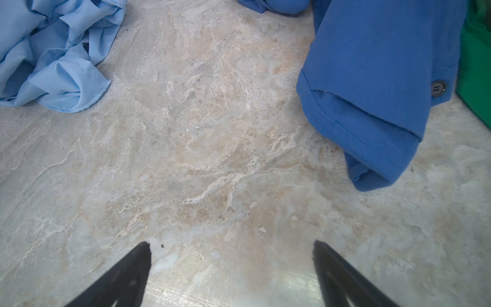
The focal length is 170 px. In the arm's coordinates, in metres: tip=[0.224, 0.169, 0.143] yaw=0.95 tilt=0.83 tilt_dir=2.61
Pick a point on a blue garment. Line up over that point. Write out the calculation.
Blue garment: at (372, 79)
Where the gripper would land: (245, 233)
Offset right in the picture ≈ 0.139 m
Offset up in the picture ≈ 0.140 m
Picture right, in the arm's axes = (cos(yaw), sin(yaw)) = (cos(0.95), sin(0.95)) = (0.582, 0.813)
Picture up, in the arm's axes = (-sin(yaw), cos(yaw)) = (-0.813, 0.582)
Move = offset right · picture right + offset up · picture up = 0.139 · (0.582, 0.813) + 0.140 · (-0.813, 0.582) = (-0.033, 0.194) m
Target = tip + move = (0.224, 0.169) + (-0.033, 0.194) = (0.191, 0.363) m
Distance to move = √((-0.033)² + 0.194²) = 0.197 m
Lined up already (within 0.02 m)? 0.197 ≥ 0.02, so no
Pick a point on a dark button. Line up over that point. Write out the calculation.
Dark button: at (438, 87)
Where the gripper would land: (245, 233)
Offset right in the picture ≈ 0.258 m
Offset up in the picture ≈ 0.164 m
Picture right, in the arm's axes = (cos(yaw), sin(yaw)) = (cos(0.95), sin(0.95)) = (0.582, 0.813)
Picture up, in the arm's axes = (-sin(yaw), cos(yaw)) = (-0.813, 0.582)
Move = offset right · picture right + offset up · picture up = 0.258 · (0.582, 0.813) + 0.164 · (-0.813, 0.582) = (0.017, 0.305) m
Target = tip + move = (0.224, 0.169) + (0.017, 0.305) = (0.241, 0.474) m
Distance to move = √(0.017² + 0.305²) = 0.305 m
Lined up already (within 0.02 m)? 0.305 ≥ 0.02, so no
